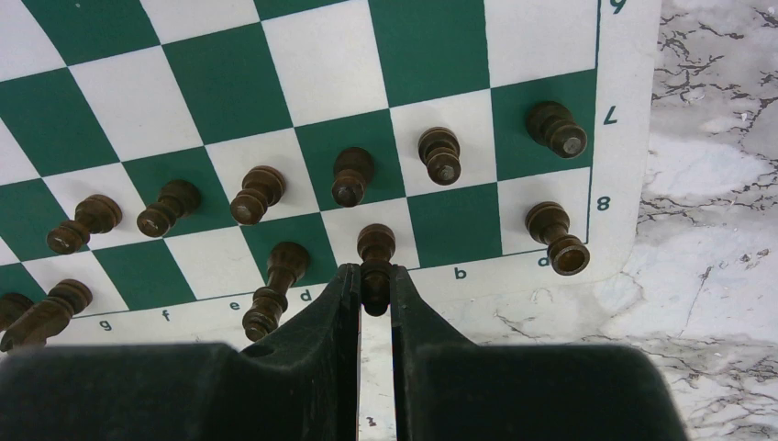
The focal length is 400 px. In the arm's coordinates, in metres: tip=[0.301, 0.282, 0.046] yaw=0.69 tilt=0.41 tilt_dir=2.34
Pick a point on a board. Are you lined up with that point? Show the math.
Board: at (161, 91)
Spot straight below the gripper: (380, 243)
Gap right in the picture: about -0.079 m
Gap up in the picture: about 0.063 m
Picture right, in the arm's axes = (cos(yaw), sin(yaw)) = (cos(0.69), sin(0.69)) = (0.771, 0.637)
Picture up, in the arm's axes = (-sin(yaw), cos(yaw)) = (-0.637, 0.771)
Move = gap right * picture right + gap up * picture up = -0.079 * (0.771, 0.637) + 0.063 * (-0.637, 0.771) = (-0.101, -0.002) m
Target = tip + move = (0.301, 0.282) + (-0.101, -0.002) = (0.200, 0.280) m
Distance to move = sqrt((-0.101)^2 + (-0.002)^2) = 0.101 m
Lined up (within 0.02 m)? 0.101 >= 0.02, so no
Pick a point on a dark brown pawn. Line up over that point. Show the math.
Dark brown pawn: at (98, 213)
Spot straight below the gripper: (380, 243)
Gap right in the picture: about -0.115 m
Gap up in the picture: about 0.016 m
Picture right, in the arm's axes = (cos(yaw), sin(yaw)) = (cos(0.69), sin(0.69)) = (0.771, 0.637)
Picture up, in the arm's axes = (-sin(yaw), cos(yaw)) = (-0.637, 0.771)
Move = gap right * picture right + gap up * picture up = -0.115 * (0.771, 0.637) + 0.016 * (-0.637, 0.771) = (-0.099, -0.061) m
Target = tip + move = (0.301, 0.282) + (-0.099, -0.061) = (0.202, 0.221) m
Distance to move = sqrt((-0.099)^2 + (-0.061)^2) = 0.116 m
Lined up to begin with (within 0.02 m)? 0.116 >= 0.02, so no
